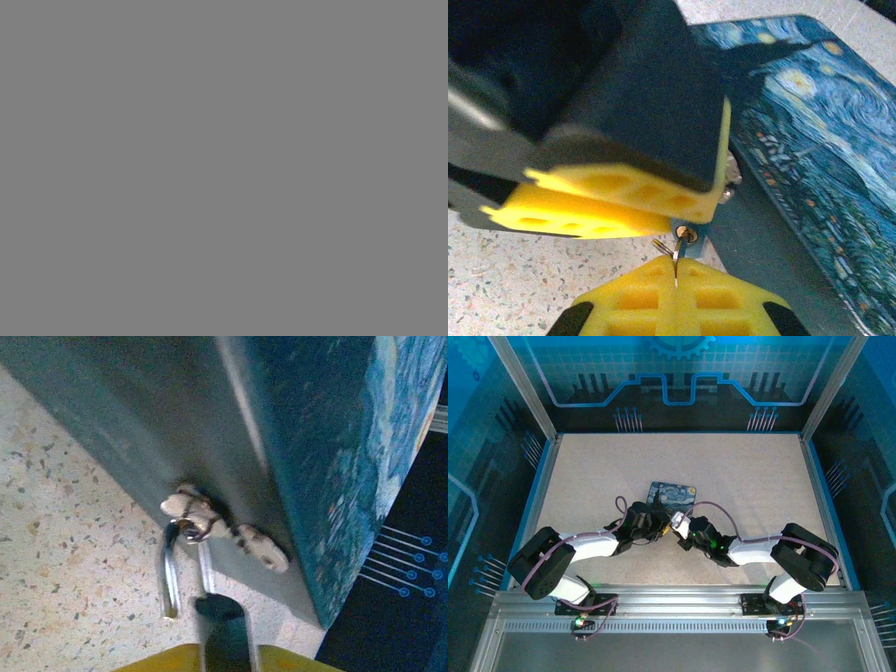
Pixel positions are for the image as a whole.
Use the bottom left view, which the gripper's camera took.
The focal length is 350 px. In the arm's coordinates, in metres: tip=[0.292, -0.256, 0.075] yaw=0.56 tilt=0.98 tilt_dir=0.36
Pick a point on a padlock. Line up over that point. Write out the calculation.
Padlock: at (228, 656)
Going straight down, the gripper lands at: (79, 571)
Error right in the picture ≈ -0.006 m, ignoring height (the point only appears right of the landing spot because of the viewpoint)
Error up in the picture ≈ 0.013 m, ignoring height (the point only appears below the landing spot because of the viewpoint)
Picture right, in the arm's axes = (cos(yaw), sin(yaw)) = (cos(0.56), sin(0.56)) = (0.847, 0.531)
Picture up, in the arm's axes = (-sin(yaw), cos(yaw)) = (-0.531, 0.847)
Move = error right × picture right + error up × picture up = -0.006 × (0.847, 0.531) + 0.013 × (-0.531, 0.847) = (-0.012, 0.008) m
Target = tip + move = (0.292, -0.256) + (-0.012, 0.008) = (0.280, -0.248) m
Distance to move = √((-0.012)² + 0.008²) = 0.014 m
Lined up before the move (within 0.02 m)? 0.014 < 0.02, so yes
